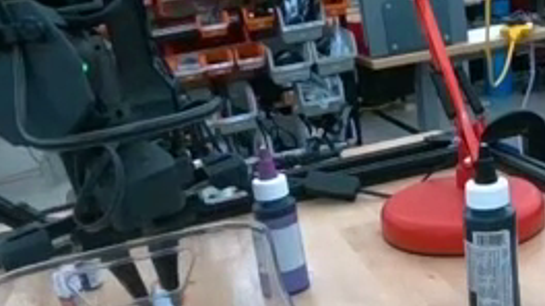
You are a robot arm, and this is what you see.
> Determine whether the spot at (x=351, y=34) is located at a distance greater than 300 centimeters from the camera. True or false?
false
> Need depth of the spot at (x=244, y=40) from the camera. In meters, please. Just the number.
2.216
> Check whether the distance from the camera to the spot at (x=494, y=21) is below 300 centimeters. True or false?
true
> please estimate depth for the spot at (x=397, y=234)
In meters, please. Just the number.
0.586
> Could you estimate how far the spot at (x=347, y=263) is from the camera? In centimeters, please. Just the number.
58.3
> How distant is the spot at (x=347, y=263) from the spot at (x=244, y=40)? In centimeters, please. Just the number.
170.2
